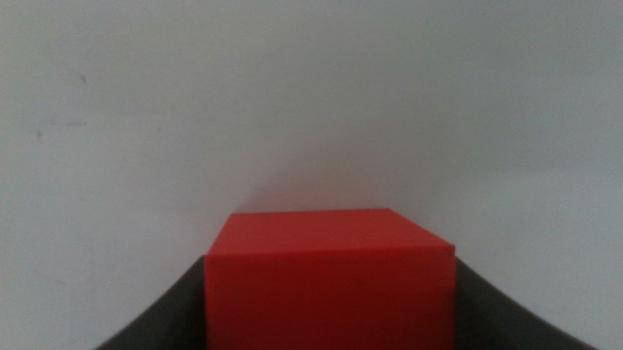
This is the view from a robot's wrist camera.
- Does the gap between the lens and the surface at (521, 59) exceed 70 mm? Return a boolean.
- true
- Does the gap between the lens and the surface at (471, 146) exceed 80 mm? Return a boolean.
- true
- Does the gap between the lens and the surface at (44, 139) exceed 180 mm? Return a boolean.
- false
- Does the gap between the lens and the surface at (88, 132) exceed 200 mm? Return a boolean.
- false
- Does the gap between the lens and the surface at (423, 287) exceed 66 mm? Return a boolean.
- true
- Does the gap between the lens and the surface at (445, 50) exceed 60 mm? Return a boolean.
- true
